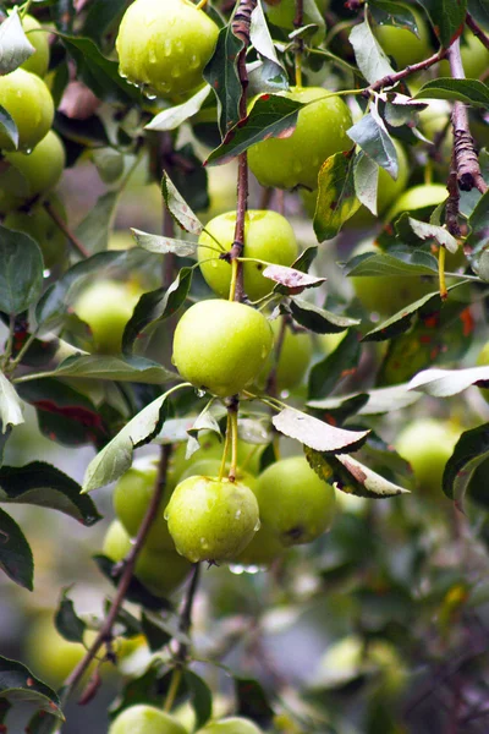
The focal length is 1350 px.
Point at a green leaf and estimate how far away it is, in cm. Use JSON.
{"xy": [225, 77], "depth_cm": 74.3}
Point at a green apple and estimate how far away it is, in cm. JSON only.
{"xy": [303, 141], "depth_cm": 77.0}
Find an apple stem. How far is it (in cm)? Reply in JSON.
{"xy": [441, 272], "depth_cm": 74.6}
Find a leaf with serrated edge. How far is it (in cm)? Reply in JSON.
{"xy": [317, 432], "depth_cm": 70.2}
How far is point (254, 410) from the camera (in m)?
0.883
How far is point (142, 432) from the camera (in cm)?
71.3
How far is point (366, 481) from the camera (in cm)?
71.0
